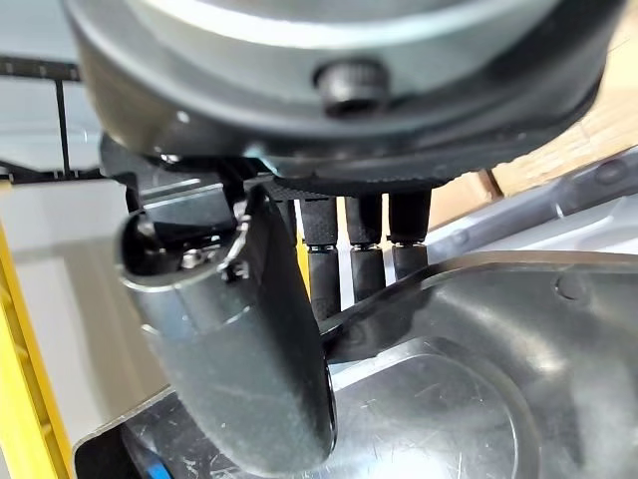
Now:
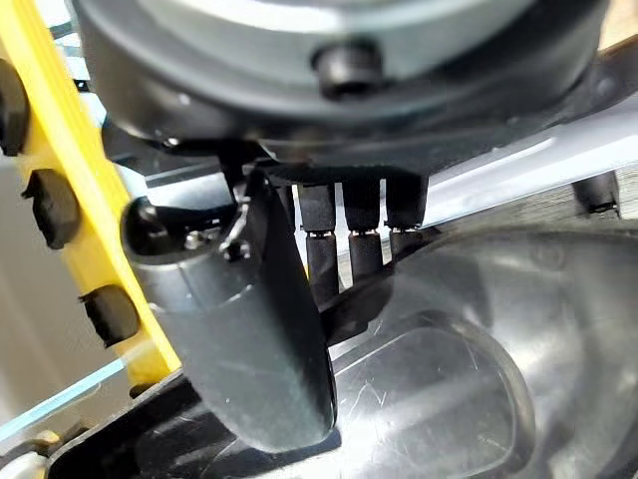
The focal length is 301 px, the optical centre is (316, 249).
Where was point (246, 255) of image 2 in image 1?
moved
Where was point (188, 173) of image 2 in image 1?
moved
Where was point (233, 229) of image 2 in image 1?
moved
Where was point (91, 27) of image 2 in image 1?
on the gripper
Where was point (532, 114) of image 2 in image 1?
on the gripper
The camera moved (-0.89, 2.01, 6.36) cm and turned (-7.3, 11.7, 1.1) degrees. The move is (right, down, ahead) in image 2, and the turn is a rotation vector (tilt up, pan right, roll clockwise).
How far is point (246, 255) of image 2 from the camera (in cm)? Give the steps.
Match in image 1: it moved, so can't triangulate
Depth by eye ≈ 6.2 cm
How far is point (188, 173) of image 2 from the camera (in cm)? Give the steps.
Match in image 1: it moved, so can't triangulate
Depth by eye ≈ 6.3 cm
